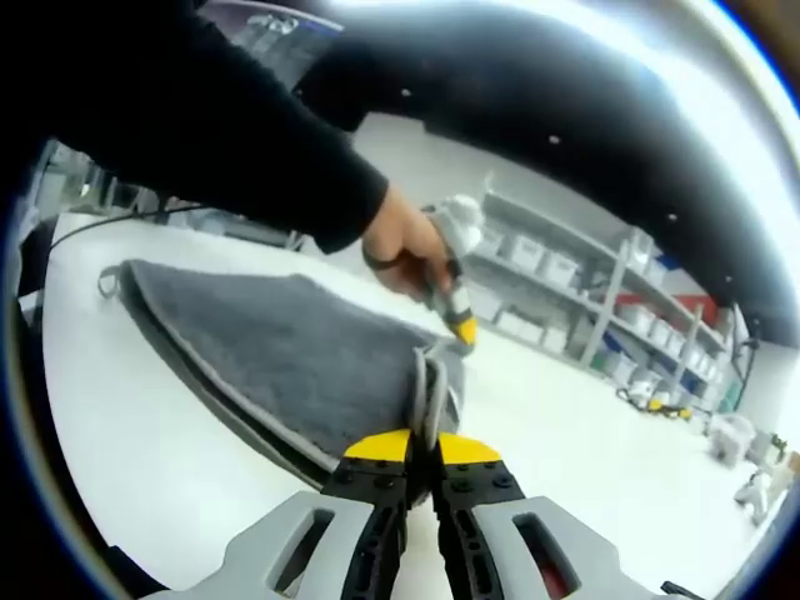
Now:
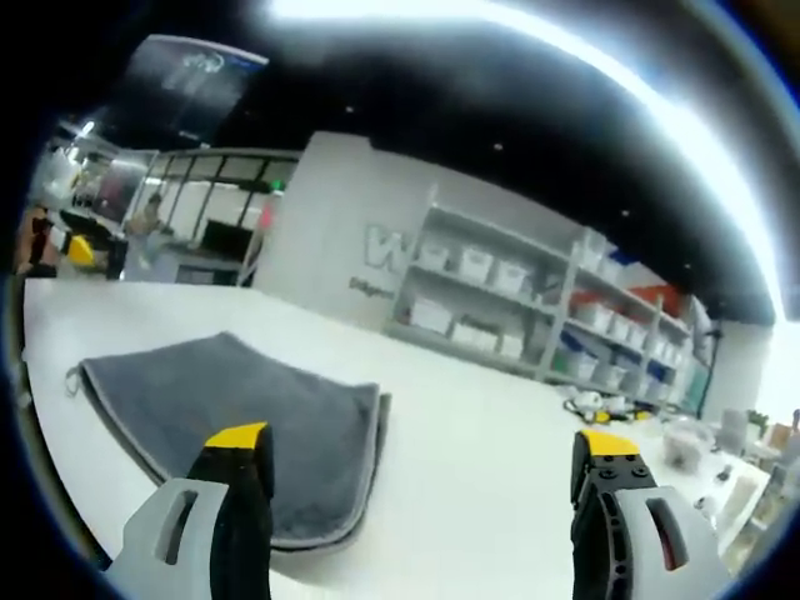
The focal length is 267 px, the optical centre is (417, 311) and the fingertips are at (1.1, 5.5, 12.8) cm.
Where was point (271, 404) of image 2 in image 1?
[352, 339]
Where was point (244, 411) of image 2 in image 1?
[324, 343]
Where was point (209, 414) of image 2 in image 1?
[285, 340]
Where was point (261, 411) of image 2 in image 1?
[342, 344]
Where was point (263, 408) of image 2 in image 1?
[343, 341]
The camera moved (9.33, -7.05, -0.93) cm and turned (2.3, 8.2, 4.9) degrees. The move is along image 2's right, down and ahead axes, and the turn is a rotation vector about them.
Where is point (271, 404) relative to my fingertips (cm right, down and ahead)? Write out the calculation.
Same point in image 1: (352, 339)
Lens distortion: too large to triangulate
Estimated depth ≈ 29.3 cm
Right of the camera ≈ -18.9 cm
Down from the camera ≈ 12.1 cm
Offset = (right, down, depth) − fingertips = (-18.9, 12.1, 29.3) − (1.1, 5.5, 12.8) = (-20.0, 6.6, 16.5) cm
If I closed now, would that point be between the fingertips? no
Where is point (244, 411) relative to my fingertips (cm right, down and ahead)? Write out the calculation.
Same point in image 1: (324, 343)
Lens distortion: too large to triangulate
Estimated depth ≈ 24.7 cm
Right of the camera ≈ -20.3 cm
Down from the camera ≈ 11.8 cm
Offset = (right, down, depth) − fingertips = (-20.3, 11.8, 24.7) − (1.1, 5.5, 12.8) = (-21.4, 6.3, 11.9) cm
If I closed now, would that point be between the fingertips? no
